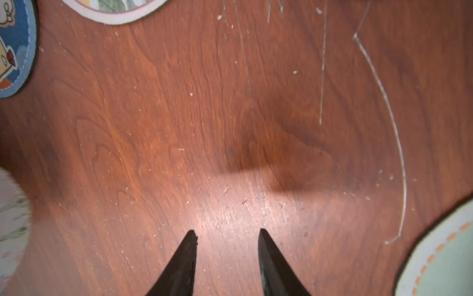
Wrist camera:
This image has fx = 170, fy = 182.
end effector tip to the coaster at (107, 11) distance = 16.5cm.
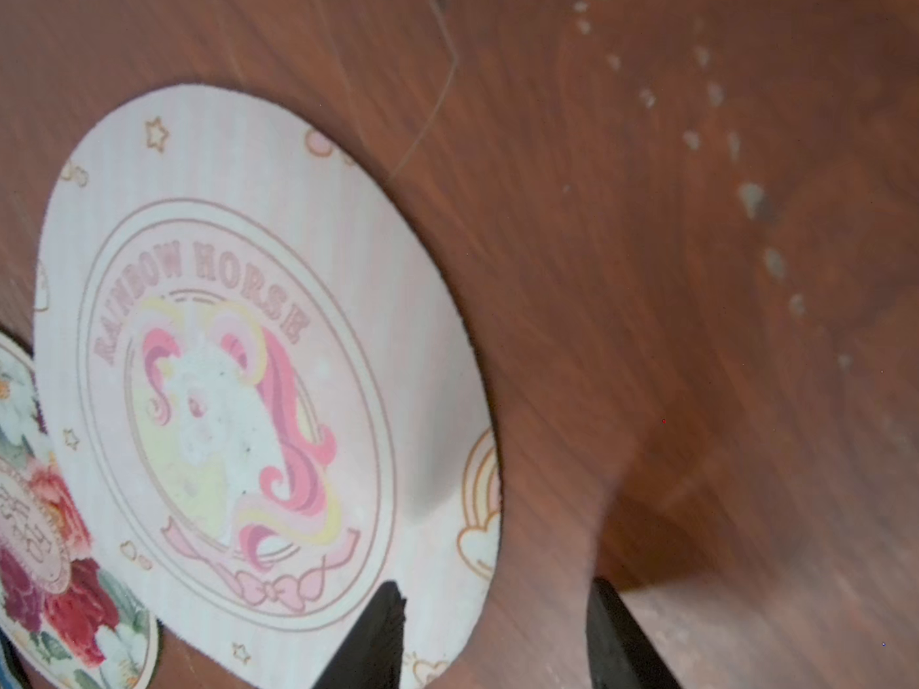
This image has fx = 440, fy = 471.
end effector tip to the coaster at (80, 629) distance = 22.8cm.
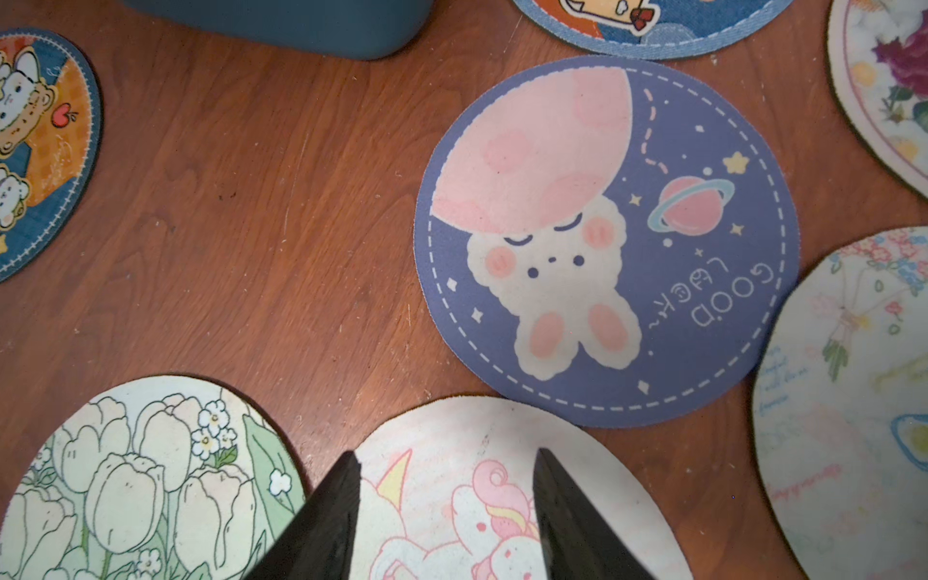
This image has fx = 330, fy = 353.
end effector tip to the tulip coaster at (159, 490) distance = 17.3cm.
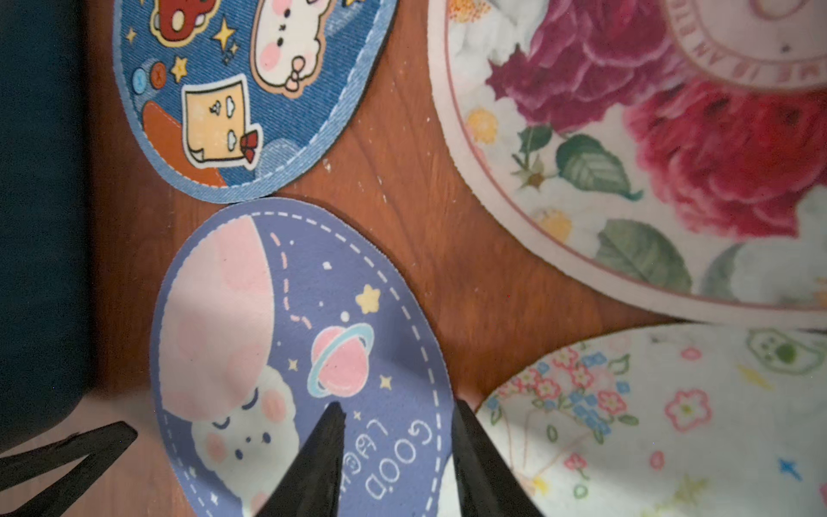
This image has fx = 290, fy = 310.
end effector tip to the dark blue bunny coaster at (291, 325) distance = 6.6cm.
